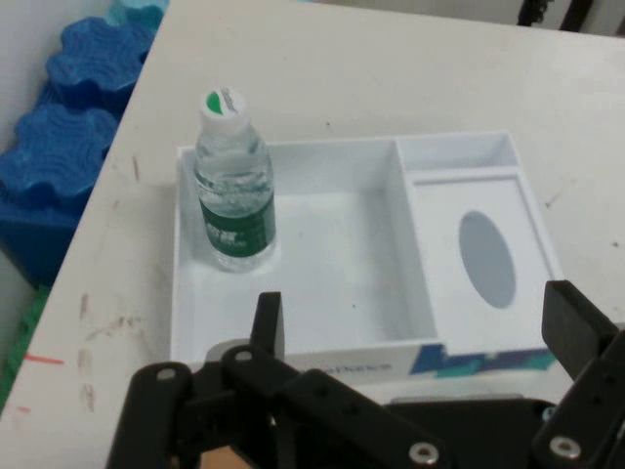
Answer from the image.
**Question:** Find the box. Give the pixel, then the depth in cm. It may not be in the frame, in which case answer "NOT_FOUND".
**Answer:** x=322, y=147, 52.3 centimeters

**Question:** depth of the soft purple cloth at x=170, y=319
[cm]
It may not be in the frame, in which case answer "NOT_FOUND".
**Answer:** NOT_FOUND

